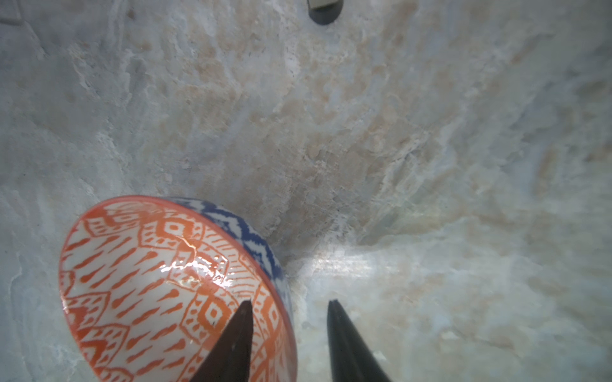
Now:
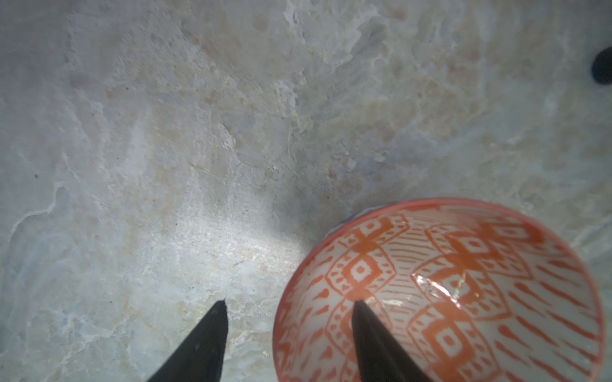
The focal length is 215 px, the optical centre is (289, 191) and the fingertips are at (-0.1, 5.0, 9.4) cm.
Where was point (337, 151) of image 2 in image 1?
[155, 170]
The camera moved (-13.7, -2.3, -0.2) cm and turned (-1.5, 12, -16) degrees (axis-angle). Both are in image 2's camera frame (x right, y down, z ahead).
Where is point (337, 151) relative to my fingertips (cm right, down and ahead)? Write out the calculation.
Match in image 1: (155, 170)
Lens distortion: small
Corrected for the turn = (155, 170) rotated by (1.5, -12, 16) degrees = (96, 111)
Parallax in x = 96 − 337 = -241 px
Pixels from centre = 96 − 289 = -193 px
Depth = (focal length × move right − pixels from centre × move ahead) ÷ parallax = (215 × (-13.7) − (-193) × (-0.2)) ÷ (-241) = (-2945.5 − 38.6) ÷ (-241) = -2984.1 ÷ (-241) = 12.4 cm
Right of the camera = (x − centre x) × depth ÷ focal length = (337 − 289) × 12.4 ÷ 215 = 2.8 cm
Down from the camera = (y − centre y) × depth ÷ focal length = (151 − 191) × 12.4 ÷ 215 = -2.3 cm
Offset = (right, down, depth) − fingertips = (2.8, -2.3, 12.4) − (-0.1, 5.0, 9.4) = (2.9, -7.3, 3.0) cm
Is that point where the fingertips would close? no
